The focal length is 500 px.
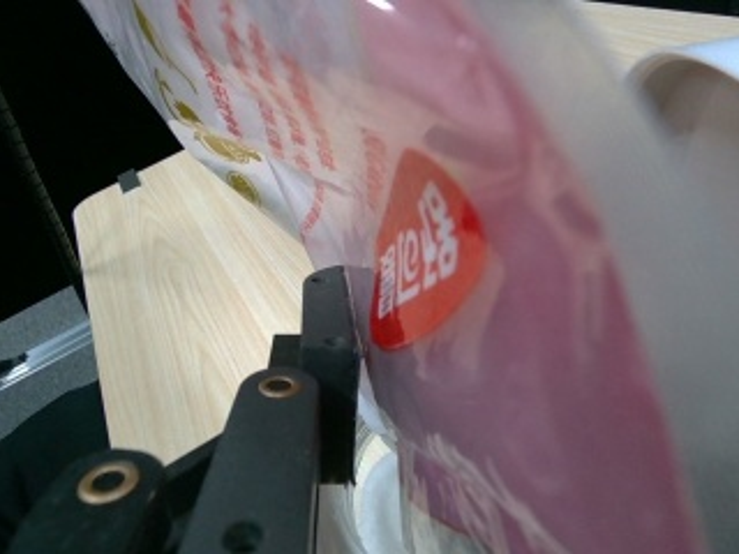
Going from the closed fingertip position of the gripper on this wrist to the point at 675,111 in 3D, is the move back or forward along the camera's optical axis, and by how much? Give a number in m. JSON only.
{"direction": "back", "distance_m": 0.020}

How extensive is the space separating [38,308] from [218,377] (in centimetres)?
142.3

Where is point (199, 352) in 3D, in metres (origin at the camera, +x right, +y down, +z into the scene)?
(-0.108, 0.048, 0.311)

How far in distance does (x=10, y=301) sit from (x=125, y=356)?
1.126 meters

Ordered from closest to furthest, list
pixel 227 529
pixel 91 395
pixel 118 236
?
1. pixel 227 529
2. pixel 91 395
3. pixel 118 236

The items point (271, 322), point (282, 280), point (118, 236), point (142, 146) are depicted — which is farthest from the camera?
point (142, 146)

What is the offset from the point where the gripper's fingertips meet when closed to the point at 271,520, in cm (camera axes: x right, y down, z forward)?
(-0.8, 1.7, -6.4)

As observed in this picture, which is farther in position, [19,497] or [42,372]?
[42,372]

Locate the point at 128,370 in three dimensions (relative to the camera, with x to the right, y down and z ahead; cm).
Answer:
(-15.7, 6.1, 31.4)

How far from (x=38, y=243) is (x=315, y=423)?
53.11 inches

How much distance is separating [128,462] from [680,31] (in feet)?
1.860

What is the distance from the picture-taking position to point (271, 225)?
0.395 meters

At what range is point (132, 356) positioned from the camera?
0.322m

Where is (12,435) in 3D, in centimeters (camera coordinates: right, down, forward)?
(-29.7, 13.2, 39.0)

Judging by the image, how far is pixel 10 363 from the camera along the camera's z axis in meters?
1.250

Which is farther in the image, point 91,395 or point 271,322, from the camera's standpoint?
point 91,395

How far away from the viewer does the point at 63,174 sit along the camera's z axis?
1.067 meters

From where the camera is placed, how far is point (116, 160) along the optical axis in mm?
1121

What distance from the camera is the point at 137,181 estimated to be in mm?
512

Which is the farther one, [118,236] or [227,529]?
[118,236]

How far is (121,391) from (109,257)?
16.1 cm

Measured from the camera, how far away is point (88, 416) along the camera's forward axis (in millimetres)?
384

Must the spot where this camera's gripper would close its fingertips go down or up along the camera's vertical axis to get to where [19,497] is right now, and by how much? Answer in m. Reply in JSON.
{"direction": "down", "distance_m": 0.149}

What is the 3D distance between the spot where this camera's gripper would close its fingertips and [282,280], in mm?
238

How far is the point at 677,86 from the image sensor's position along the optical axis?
0.093m

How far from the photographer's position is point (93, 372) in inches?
46.56

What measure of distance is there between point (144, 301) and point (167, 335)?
50mm
